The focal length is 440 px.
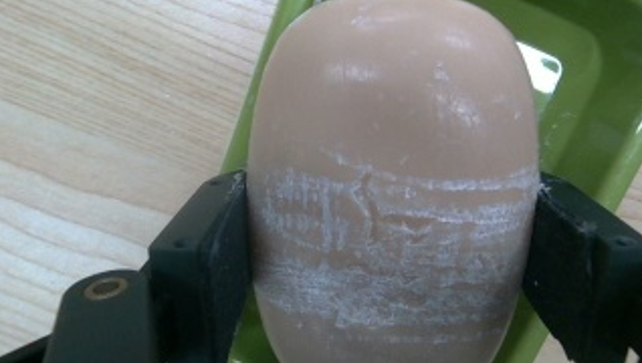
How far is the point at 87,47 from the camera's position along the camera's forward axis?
5.43 inches

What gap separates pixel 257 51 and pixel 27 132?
78mm

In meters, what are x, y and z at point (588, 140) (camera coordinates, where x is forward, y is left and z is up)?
(0.112, -0.072, 0.011)

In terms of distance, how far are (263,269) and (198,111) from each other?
0.07 m

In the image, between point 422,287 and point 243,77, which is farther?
point 243,77

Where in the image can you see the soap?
(394,196)

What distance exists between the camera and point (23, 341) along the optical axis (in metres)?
0.16

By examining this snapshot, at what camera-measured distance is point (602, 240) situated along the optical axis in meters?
0.07

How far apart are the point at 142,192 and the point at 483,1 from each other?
0.12 m

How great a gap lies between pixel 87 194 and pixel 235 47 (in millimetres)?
68

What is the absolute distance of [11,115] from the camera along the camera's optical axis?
0.14 m

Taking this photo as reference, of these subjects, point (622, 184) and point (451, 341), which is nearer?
point (451, 341)

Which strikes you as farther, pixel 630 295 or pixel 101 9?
pixel 101 9

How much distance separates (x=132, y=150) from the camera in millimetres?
143

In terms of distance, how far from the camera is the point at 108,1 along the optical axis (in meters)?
0.13

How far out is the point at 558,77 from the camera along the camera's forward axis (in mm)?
119

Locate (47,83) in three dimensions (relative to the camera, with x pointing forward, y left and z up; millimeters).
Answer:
(141, 83, 30)

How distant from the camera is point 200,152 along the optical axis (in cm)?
14.1
